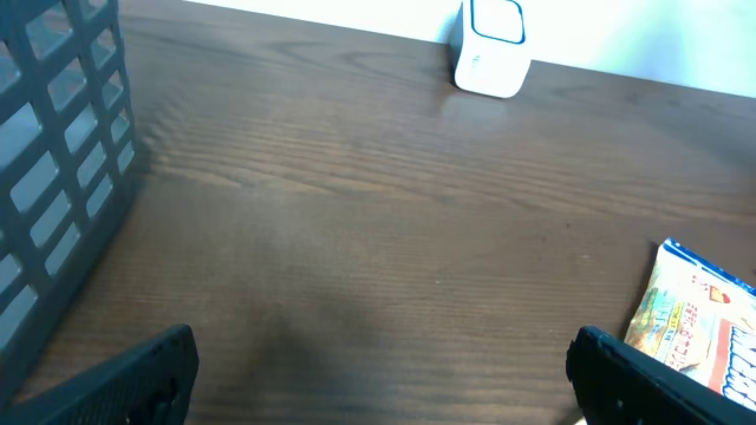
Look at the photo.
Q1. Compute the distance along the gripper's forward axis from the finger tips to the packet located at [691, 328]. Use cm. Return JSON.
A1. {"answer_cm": 12.9}

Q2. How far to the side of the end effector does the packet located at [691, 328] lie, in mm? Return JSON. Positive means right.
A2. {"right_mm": 214}

